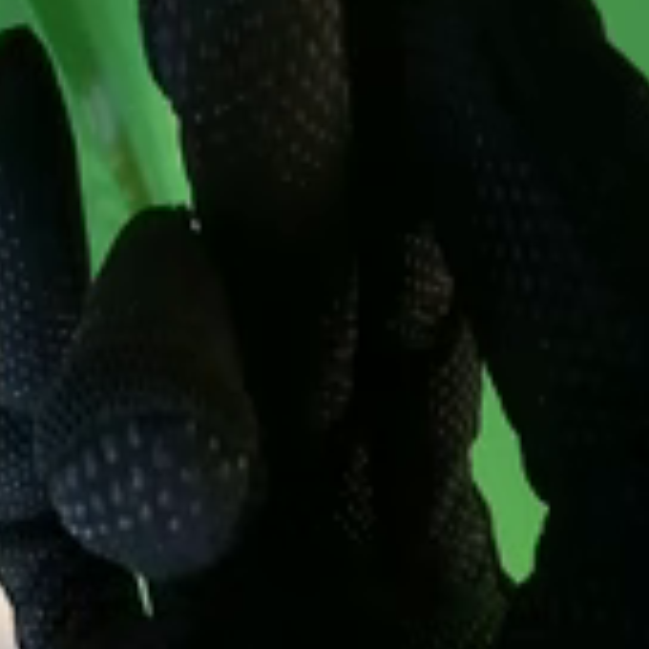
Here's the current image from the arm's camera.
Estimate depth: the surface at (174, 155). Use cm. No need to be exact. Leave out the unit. 83
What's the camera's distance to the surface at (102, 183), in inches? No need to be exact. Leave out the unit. 33
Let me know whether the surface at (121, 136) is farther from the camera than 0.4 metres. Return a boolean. true
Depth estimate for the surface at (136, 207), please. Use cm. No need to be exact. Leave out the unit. 85
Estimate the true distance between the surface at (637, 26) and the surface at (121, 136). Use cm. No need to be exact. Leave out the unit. 69
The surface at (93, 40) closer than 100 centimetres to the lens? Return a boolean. true
